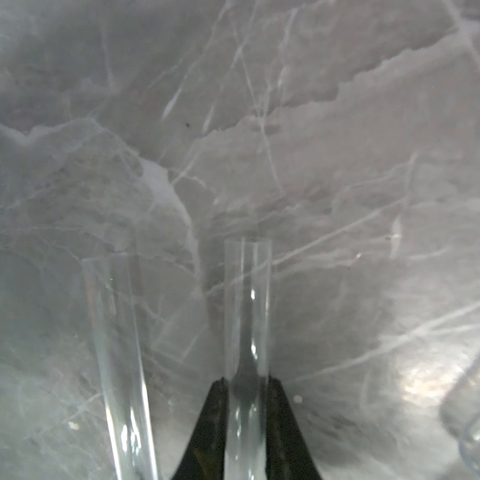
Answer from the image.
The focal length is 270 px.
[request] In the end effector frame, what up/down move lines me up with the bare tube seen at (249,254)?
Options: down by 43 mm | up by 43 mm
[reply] up by 43 mm
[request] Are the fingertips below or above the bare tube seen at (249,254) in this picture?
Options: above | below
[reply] below
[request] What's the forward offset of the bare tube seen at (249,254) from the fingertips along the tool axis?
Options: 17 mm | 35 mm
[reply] 17 mm
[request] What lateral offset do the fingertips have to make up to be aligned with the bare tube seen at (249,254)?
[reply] left by 2 mm
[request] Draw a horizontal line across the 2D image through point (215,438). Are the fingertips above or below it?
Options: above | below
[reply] above
